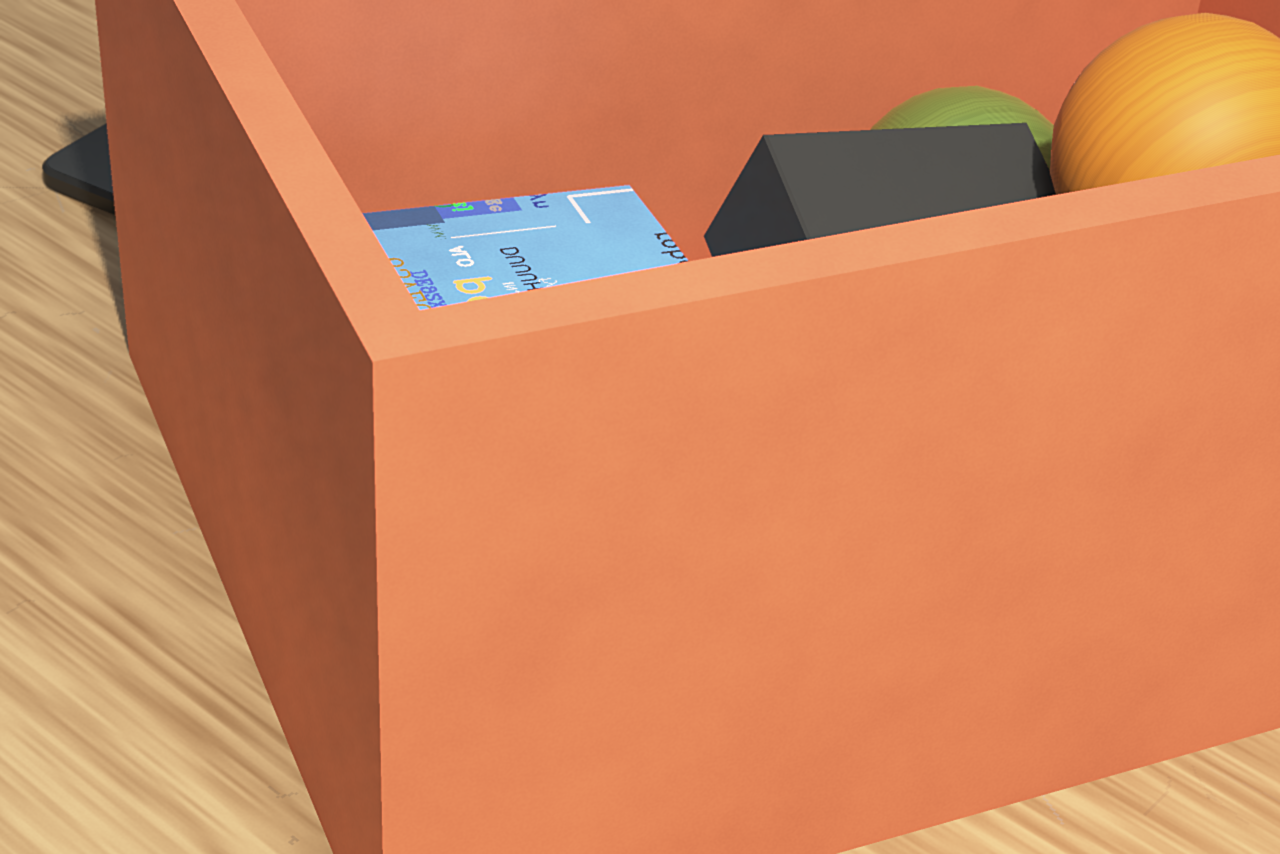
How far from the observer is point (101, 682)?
1.926ft

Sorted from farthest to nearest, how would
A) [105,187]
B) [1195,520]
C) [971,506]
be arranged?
[105,187], [1195,520], [971,506]

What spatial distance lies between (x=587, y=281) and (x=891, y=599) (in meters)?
0.12

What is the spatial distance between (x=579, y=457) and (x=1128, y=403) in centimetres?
13.1

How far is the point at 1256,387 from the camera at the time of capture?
514 mm

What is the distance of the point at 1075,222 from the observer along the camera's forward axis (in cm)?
46.6

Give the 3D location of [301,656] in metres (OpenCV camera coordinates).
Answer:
(-0.079, 0.054, 0.533)

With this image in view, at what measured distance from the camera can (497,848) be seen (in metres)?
0.50

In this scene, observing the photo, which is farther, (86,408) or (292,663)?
(86,408)

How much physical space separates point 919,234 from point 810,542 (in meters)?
0.07

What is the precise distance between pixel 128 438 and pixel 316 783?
165 millimetres

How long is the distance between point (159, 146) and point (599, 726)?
19.7 centimetres

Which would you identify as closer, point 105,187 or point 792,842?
point 792,842

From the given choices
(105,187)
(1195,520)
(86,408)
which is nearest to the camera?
(1195,520)

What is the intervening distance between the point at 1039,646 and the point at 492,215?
215mm

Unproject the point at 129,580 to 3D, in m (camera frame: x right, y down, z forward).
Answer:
(-0.138, 0.042, 0.620)

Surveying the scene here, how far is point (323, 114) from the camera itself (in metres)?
0.67

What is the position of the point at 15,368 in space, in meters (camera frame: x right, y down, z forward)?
(-0.190, -0.018, 0.696)

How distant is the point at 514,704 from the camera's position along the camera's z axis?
18.86 inches

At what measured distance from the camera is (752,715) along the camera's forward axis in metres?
0.51

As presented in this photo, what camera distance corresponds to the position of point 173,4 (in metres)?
0.53

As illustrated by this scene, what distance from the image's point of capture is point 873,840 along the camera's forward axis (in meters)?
0.56

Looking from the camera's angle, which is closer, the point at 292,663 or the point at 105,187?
the point at 292,663
